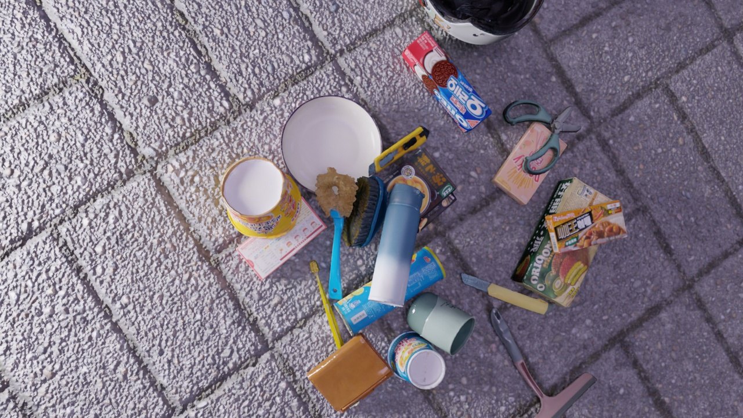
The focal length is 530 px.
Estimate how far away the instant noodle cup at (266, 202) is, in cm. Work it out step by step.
Edge pixels: (260, 157), (260, 237)
Physical size across the line of sight ≈ 14.2 cm
Size in the image = 237 - 157 = 80 px
Depth = focal length * physical size / size in the image = 530 * 14.2 / 80 = 94.1 cm
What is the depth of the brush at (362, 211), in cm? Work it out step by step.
Edge pixels: (377, 176), (355, 246)
Physical size across the line of sight ≈ 13.8 cm
Size in the image = sqrt((377 - 355)^2 + (246 - 176)^2) = 73 px
Depth = focal length * physical size / size in the image = 530 * 13.8 / 73 = 100.2 cm
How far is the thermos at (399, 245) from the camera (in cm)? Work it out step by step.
Edge pixels: (407, 185), (385, 304)
Physical size across the line of sight ≈ 21.9 cm
Size in the image = sqrt((407 - 385)^2 + (304 - 185)^2) = 121 px
Depth = focal length * physical size / size in the image = 530 * 21.9 / 121 = 95.9 cm
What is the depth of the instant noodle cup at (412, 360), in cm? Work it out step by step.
Edge pixels: (391, 343), (441, 381)
Physical size across the line of sight ≈ 11.8 cm
Size in the image = sqrt((441 - 391)^2 + (381 - 343)^2) = 63 px
Depth = focal length * physical size / size in the image = 530 * 11.8 / 63 = 99.3 cm
